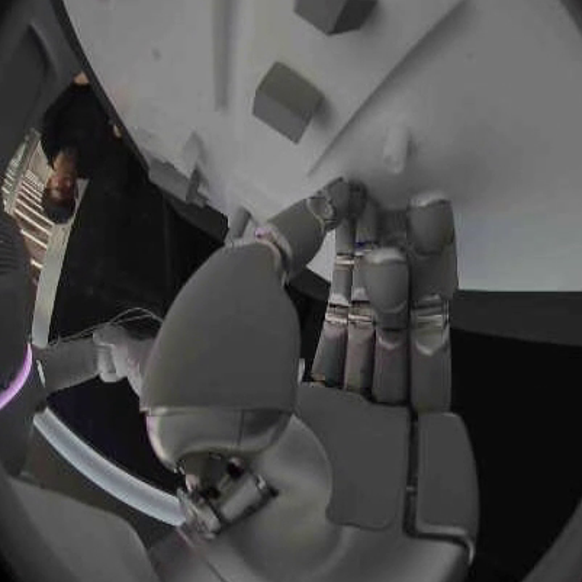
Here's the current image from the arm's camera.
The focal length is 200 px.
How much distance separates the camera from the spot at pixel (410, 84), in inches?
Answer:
Roughly 1.8in.
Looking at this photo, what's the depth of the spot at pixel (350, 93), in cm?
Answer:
Roughly 5.6cm.
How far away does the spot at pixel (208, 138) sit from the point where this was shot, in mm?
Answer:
Roughly 135mm.
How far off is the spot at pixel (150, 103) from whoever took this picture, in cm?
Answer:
Roughly 10.6cm.
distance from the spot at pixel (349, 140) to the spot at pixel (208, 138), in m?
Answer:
Roughly 0.118m.
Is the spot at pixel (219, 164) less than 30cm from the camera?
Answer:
Yes.
